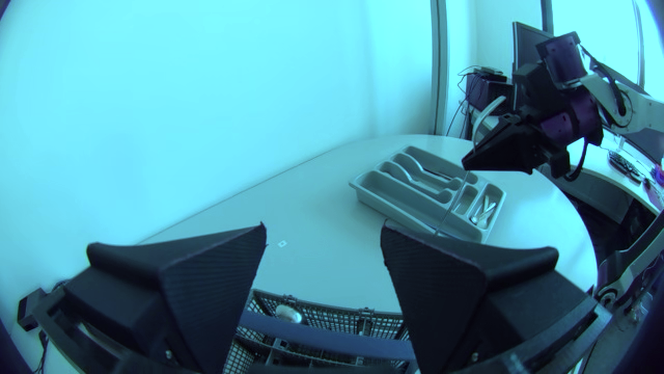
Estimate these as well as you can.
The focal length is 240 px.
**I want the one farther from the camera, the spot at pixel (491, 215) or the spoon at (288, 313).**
spot at pixel (491, 215)

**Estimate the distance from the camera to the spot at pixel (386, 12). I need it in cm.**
80.9

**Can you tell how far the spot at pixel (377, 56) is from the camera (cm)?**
87.3

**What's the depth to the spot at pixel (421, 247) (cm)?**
7.0

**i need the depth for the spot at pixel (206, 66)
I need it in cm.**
51.6

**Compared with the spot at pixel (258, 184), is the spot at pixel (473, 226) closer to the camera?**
yep

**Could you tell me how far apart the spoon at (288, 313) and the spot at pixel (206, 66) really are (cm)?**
58.0

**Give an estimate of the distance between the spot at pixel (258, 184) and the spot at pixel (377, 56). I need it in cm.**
68.5

